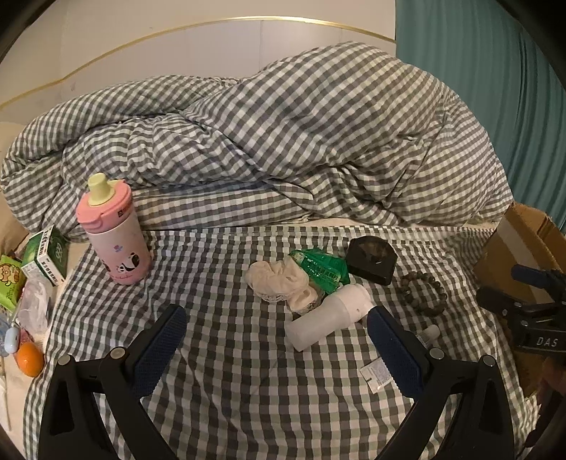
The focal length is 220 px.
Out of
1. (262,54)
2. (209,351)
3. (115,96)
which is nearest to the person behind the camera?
(209,351)

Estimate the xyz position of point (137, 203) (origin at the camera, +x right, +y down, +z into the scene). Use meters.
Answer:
(-0.241, -0.047, 0.310)

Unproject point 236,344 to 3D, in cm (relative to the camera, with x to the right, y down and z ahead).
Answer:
(-4.9, 12.1, 20.8)

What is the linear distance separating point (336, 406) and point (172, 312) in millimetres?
174

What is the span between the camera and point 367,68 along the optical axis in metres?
0.253

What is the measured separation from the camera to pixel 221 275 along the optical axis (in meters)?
0.281

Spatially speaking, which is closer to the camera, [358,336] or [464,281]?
[358,336]

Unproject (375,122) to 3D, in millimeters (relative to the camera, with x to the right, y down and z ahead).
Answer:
(138, -163, 282)

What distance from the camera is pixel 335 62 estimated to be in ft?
0.796

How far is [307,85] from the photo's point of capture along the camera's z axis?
0.249 metres

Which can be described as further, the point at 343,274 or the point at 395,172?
the point at 395,172

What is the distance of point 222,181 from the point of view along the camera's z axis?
34.2 centimetres

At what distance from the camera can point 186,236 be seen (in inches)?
13.04

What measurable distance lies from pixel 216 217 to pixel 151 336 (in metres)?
0.275

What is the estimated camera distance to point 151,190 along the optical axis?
0.325 metres

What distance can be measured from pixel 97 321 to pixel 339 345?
0.994ft

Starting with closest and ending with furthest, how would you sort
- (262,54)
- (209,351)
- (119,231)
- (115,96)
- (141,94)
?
(209,351)
(119,231)
(115,96)
(141,94)
(262,54)

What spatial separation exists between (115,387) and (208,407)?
0.157m

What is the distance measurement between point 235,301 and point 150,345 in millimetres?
187

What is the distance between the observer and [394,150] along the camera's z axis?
30.7 cm

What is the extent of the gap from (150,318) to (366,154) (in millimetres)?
396

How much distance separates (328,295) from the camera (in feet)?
0.765

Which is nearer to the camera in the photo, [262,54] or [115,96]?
[115,96]
